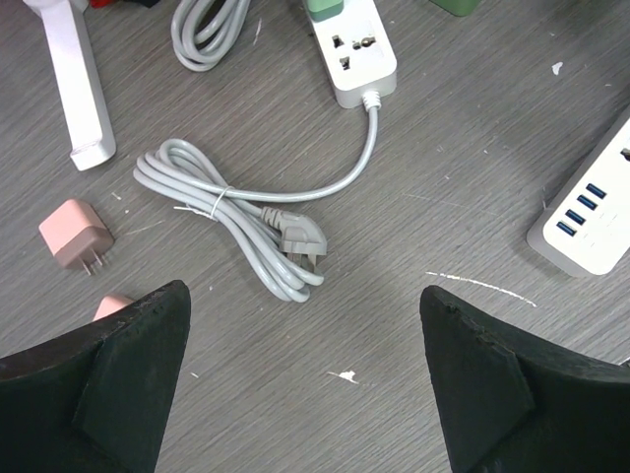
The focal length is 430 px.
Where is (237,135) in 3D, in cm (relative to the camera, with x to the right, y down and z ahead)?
(-6.4, -8.4, 35.4)

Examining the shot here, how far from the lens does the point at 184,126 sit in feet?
1.190

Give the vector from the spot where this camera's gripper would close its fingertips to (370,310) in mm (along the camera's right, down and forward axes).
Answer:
(46, 37, 170)

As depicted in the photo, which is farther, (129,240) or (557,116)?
(129,240)

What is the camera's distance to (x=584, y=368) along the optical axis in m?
0.072

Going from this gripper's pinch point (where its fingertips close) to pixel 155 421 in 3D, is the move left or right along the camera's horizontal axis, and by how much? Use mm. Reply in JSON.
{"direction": "left", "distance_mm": 39}

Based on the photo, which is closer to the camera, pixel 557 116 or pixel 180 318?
pixel 180 318

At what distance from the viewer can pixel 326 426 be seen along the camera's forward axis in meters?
0.314

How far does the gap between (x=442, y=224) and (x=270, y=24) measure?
0.222 m

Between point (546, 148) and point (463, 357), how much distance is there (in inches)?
10.42

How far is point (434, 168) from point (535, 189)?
0.073 metres

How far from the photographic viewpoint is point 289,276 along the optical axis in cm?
28.9

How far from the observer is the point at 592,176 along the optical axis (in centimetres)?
27.8

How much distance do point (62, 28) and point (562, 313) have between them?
467mm

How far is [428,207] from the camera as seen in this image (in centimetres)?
32.2

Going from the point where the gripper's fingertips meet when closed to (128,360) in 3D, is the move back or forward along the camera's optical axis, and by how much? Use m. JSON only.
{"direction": "back", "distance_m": 0.052}

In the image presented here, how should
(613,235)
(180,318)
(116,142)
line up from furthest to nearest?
(116,142) > (613,235) > (180,318)

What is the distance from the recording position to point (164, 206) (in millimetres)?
356

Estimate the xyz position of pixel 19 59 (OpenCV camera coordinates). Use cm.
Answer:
(-28.1, -16.8, 39.8)

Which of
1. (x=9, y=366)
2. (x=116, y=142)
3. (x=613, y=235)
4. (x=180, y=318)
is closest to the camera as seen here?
(x=9, y=366)

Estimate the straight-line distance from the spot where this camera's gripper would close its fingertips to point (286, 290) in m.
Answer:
0.146

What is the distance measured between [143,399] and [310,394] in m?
0.230

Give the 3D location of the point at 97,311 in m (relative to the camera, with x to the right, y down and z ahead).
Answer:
(-0.176, 0.061, 0.340)

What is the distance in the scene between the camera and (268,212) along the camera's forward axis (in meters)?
0.315

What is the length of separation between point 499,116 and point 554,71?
0.053 m

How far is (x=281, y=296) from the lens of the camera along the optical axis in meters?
0.297

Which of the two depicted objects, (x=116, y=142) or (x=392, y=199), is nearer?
(x=392, y=199)
